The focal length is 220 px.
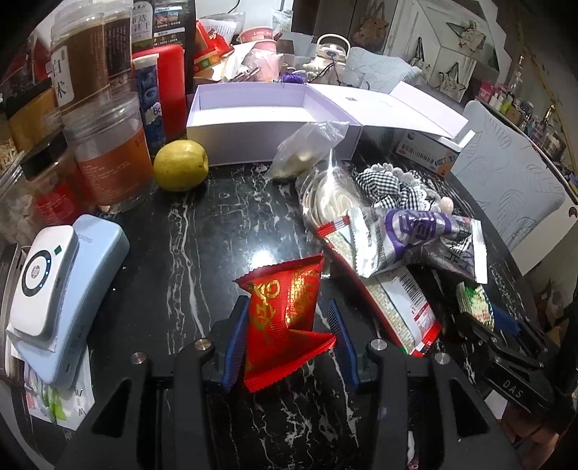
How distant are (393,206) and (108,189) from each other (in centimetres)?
28.0

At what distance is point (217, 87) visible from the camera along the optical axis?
12.93 inches

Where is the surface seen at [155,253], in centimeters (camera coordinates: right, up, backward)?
(-11.5, -0.8, -16.8)

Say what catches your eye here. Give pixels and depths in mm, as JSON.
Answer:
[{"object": "red foil packet", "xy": [285, 314], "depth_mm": 95}, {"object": "yellow-green fruit", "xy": [180, 165], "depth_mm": 180}]

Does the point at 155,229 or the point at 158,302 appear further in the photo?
the point at 155,229

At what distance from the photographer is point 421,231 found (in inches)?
5.50

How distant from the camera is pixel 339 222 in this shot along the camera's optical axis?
0.180 m

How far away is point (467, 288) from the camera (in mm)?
166

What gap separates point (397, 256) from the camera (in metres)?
0.147

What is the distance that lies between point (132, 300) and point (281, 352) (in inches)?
5.06

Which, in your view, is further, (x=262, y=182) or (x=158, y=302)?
(x=262, y=182)

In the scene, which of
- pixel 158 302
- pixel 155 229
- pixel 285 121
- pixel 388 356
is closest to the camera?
pixel 388 356

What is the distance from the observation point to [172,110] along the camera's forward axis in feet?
0.813

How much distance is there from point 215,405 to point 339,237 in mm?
154

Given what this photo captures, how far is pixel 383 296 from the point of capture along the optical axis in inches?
6.11

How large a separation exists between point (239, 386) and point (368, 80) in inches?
37.84

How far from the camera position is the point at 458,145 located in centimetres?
28.9

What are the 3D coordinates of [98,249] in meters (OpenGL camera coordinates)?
(-0.151, -0.004, -0.129)
